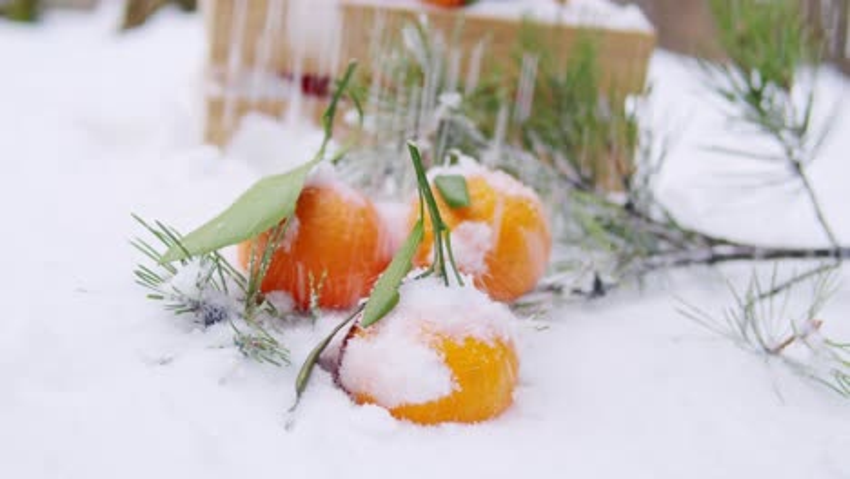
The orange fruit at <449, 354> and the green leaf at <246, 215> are 0.100 m apart.
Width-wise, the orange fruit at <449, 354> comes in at 0.062 m.
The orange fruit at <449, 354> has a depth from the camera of 0.477 m.
